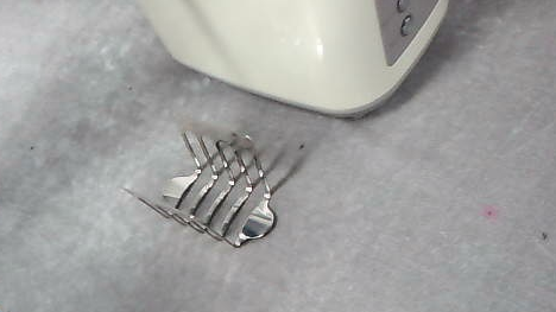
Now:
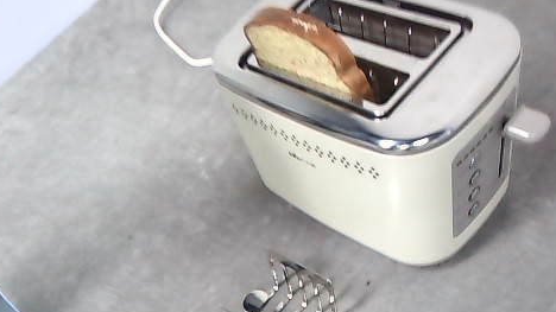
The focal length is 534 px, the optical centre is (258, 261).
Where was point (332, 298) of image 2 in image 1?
[261, 171]
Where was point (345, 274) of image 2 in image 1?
[274, 142]
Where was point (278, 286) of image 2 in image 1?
[201, 169]
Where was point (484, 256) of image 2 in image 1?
[430, 92]
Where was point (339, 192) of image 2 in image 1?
[245, 26]
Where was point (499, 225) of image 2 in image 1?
[445, 56]
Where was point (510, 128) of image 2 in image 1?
out of view
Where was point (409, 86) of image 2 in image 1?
out of view
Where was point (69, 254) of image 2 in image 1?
out of view
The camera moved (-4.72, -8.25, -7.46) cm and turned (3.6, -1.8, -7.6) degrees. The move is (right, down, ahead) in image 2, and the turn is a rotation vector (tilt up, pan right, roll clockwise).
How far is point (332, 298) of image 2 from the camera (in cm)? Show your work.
Match in image 1: (261, 171)
Lens distortion: small
Without the rotation = (261, 171) rotated by (-3.6, 1.8, 7.6) degrees = (287, 207)
Parallax in y = 207 − 298 = -91 px
Pixels from centre = 207 − 261 = -54 px
Depth = (focal length × move down − pixels from centre × move ahead) ÷ parallax = (534 × (-8.25) − (-54) × (-7.46)) ÷ (-91) = (-4405.5 − 402.84) ÷ (-91) = -4808.34 ÷ (-91) = 52.8 cm
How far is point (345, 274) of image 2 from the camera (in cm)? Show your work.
Match in image 1: (274, 142)
Lens distortion: small
Without the rotation = (274, 142) rotated by (-3.6, 1.8, 7.6) degrees = (304, 181)
Parallax in y = 181 − 274 = -93 px
Pixels from centre = 181 − 261 = -80 px
Depth = (focal length × move down − pixels from centre × move ahead) ÷ parallax = (534 × (-8.25) − (-80) × (-7.46)) ÷ (-93) = (-4405.5 − 596.8) ÷ (-93) = -5002.3 ÷ (-93) = 53.8 cm
